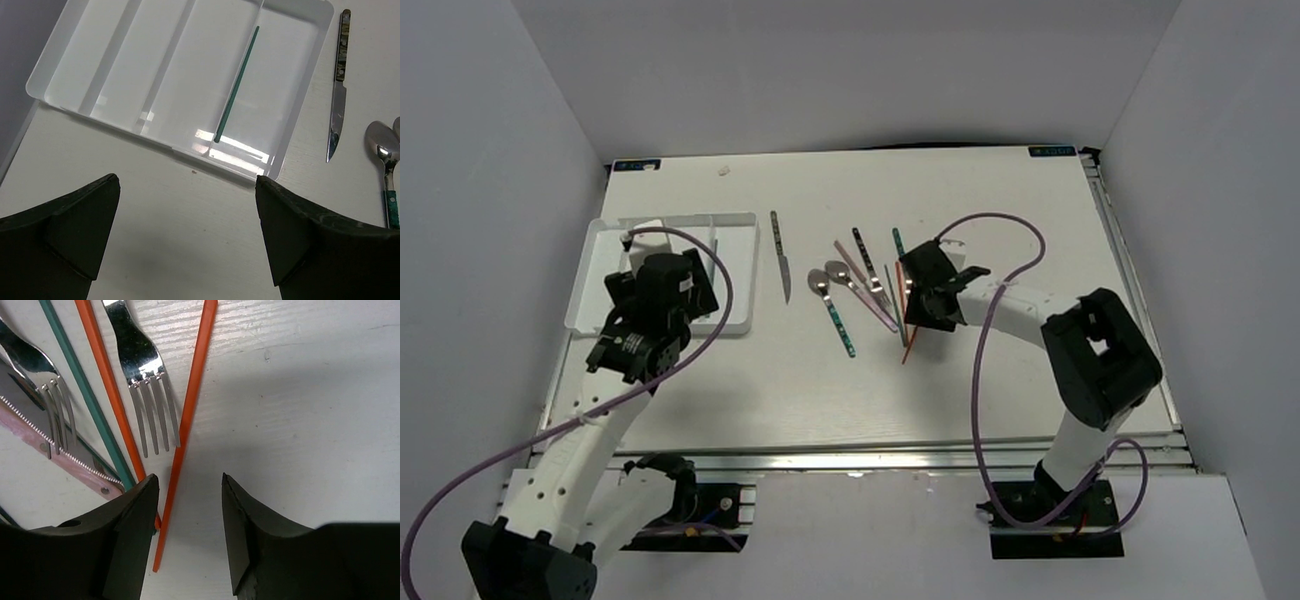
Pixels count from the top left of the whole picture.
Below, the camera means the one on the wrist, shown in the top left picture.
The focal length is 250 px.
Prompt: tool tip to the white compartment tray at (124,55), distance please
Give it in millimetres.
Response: 287 millimetres

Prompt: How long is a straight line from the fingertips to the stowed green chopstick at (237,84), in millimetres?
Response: 245 millimetres

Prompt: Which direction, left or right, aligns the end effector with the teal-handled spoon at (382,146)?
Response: right

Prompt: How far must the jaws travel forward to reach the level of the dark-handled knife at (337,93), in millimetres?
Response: 207 millimetres

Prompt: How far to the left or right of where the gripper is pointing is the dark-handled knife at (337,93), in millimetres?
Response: right: 209 millimetres

